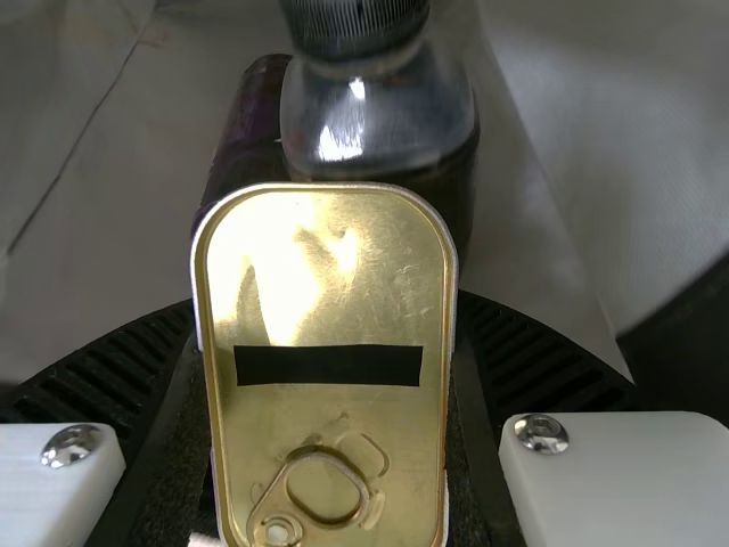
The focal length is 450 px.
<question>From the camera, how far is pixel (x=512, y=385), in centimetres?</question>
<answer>8.1 centimetres</answer>
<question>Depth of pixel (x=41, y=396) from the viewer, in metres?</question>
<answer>0.076 metres</answer>
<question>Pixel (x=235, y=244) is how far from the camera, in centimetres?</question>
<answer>9.4 centimetres</answer>
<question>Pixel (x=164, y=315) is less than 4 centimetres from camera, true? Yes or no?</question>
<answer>No</answer>
